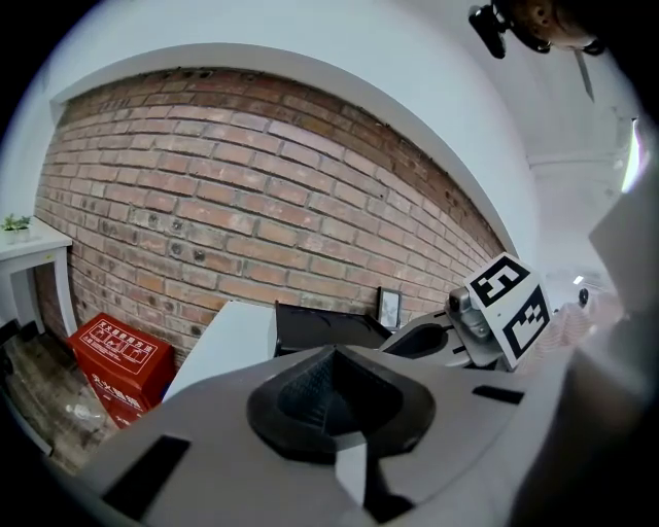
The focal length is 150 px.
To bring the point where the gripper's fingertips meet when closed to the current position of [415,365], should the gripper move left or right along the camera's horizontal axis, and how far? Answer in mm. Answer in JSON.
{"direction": "right", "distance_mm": 40}

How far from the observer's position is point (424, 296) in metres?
0.631

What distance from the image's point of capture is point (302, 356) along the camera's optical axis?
93mm

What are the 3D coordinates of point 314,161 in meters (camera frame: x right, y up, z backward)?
(-0.047, 0.300, -0.399)

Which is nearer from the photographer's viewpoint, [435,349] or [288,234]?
[435,349]

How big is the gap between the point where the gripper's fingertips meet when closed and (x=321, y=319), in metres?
0.213

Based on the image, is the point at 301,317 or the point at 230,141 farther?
the point at 230,141

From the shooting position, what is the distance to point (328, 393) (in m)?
0.091

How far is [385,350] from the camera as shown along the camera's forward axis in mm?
171

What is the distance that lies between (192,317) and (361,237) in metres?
0.585

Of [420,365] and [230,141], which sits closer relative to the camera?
[420,365]

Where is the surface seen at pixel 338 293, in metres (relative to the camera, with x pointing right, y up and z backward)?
(0.024, -0.094, -0.493)

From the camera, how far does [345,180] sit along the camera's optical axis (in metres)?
0.436

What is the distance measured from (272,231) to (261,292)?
17.8cm

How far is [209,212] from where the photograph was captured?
340 mm

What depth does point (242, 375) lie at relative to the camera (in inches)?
2.48

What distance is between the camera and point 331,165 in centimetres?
41.5

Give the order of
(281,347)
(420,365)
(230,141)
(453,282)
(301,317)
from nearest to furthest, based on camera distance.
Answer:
(420,365)
(281,347)
(301,317)
(230,141)
(453,282)

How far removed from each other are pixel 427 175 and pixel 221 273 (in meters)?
0.815

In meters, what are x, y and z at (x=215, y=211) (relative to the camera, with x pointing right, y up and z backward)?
(-0.305, 0.141, -0.345)

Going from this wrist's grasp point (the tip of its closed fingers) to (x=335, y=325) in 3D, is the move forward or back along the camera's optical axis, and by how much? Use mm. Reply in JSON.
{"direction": "forward", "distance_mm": 193}

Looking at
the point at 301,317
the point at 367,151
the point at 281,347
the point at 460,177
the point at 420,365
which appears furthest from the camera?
the point at 460,177

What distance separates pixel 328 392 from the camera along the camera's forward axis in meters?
0.091

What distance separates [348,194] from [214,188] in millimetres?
381

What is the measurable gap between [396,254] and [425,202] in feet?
0.849

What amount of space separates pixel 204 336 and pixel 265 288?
20.9cm

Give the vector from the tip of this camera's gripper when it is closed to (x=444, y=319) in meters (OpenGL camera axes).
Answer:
(0.128, -0.013, -0.047)
